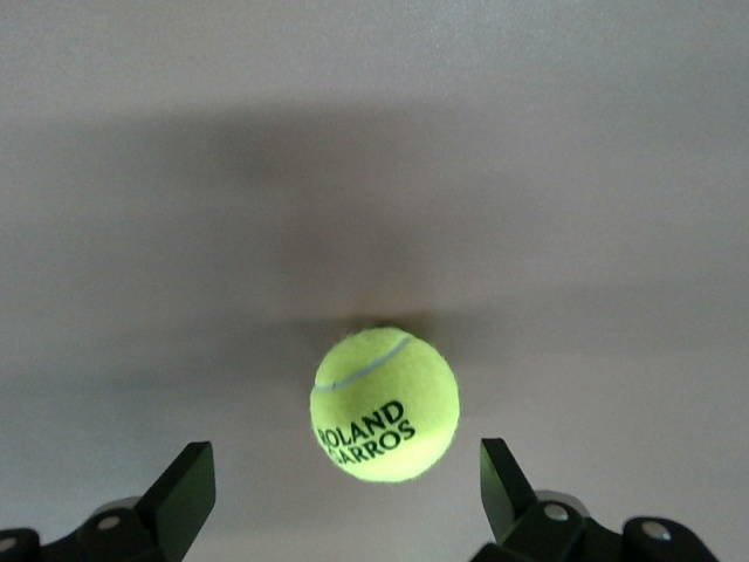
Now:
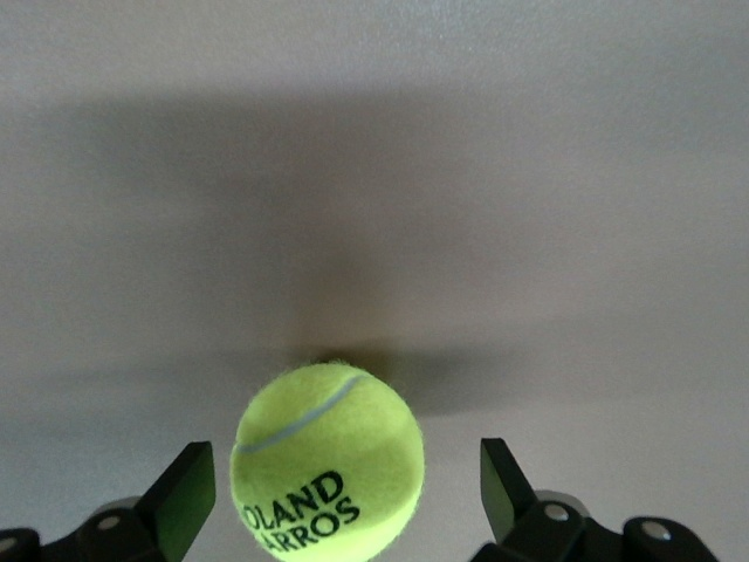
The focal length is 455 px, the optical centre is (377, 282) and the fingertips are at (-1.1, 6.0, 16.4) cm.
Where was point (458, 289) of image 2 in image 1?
[481, 267]
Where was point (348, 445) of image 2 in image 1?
[406, 383]
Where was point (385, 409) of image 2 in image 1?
[431, 359]
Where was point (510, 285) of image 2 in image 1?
[523, 262]
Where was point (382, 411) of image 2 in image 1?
[429, 361]
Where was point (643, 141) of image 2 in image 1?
[633, 143]
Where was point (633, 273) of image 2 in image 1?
[625, 251]
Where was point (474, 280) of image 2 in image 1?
[494, 259]
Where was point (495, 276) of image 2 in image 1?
[510, 256]
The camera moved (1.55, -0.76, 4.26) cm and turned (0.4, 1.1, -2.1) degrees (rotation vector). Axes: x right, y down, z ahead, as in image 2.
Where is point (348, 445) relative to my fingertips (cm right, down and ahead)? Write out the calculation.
In image 1: (406, 383)
Lens distortion: small
With the camera's turn undone = (406, 383) rotated by (-0.4, -1.1, 2.1) degrees = (394, 387)
Parallax in y = 387 - 445 = -58 px
Pixels from centre = 387 - 282 = 105 px
Depth = (focal length * move down - pixels from centre * move ahead) / parallax = (455 * (-0.76) - 105 * 4.26) / (-58) = (-345.8 - 447.3) / (-58) = -793.1 / (-58) = 13.7 cm
Right of the camera = (x - centre x) * depth / focal length = (348 - 377) * 13.7 / 455 = -0.9 cm
Down from the camera = (y - centre y) * depth / focal length = (445 - 282) * 13.7 / 455 = 4.9 cm
From the fingertips = (right, down, depth) - fingertips = (-0.9, 4.9, 13.7) - (-1.1, 6.0, 16.4) = (0.2, -1.1, -2.7) cm
Between the fingers? maybe
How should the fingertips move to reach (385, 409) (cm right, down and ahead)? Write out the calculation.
In image 1: (431, 359)
Lens distortion: small
With the camera's turn undone = (431, 359) rotated by (-0.4, -1.1, 2.1) degrees = (419, 364)
Parallax in y = 364 - 409 = -45 px
Pixels from centre = 364 - 282 = 82 px
Depth = (focal length * move down - pixels from centre * move ahead) / parallax = (455 * (-0.76) - 82 * 4.26) / (-45) = (-345.8 - 349.32) / (-45) = -695.12 / (-45) = 15.4 cm
Right of the camera = (x - centre x) * depth / focal length = (385 - 377) * 15.4 / 455 = 0.3 cm
Down from the camera = (y - centre y) * depth / focal length = (409 - 282) * 15.4 / 455 = 4.3 cm
From the fingertips = (right, down, depth) - fingertips = (0.3, 4.3, 15.4) - (-1.1, 6.0, 16.4) = (1.4, -1.7, -1.0) cm
Between the fingers? maybe
